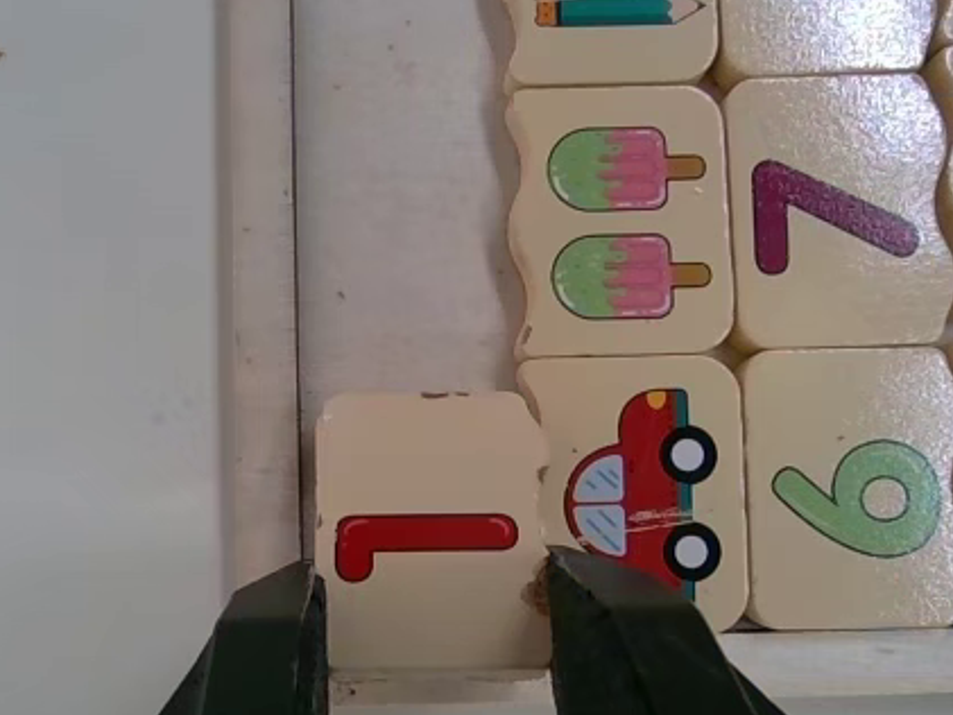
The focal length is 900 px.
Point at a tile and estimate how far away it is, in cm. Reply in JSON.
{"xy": [852, 433], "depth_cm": 11.1}
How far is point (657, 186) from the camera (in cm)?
11.3
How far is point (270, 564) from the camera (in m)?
0.113
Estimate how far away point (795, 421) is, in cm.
11.1
